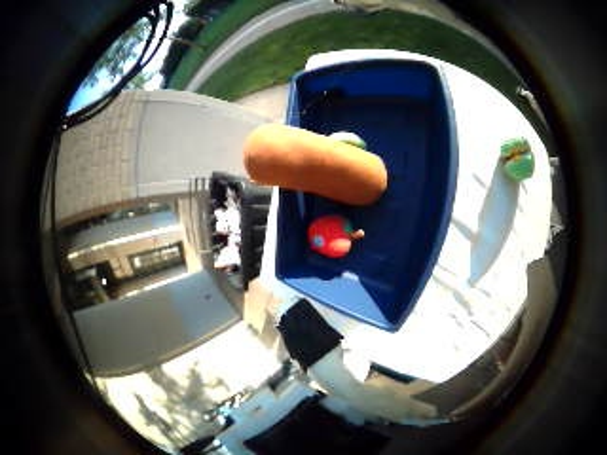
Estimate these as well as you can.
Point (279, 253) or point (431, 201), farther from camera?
Point (279, 253)
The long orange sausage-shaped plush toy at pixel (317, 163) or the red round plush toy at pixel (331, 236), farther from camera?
The red round plush toy
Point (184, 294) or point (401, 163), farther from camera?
Point (184, 294)
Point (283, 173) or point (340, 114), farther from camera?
Point (340, 114)
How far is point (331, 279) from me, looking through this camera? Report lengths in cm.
27.5 cm
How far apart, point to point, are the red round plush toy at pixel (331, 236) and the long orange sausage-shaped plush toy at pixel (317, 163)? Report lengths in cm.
11.6 cm
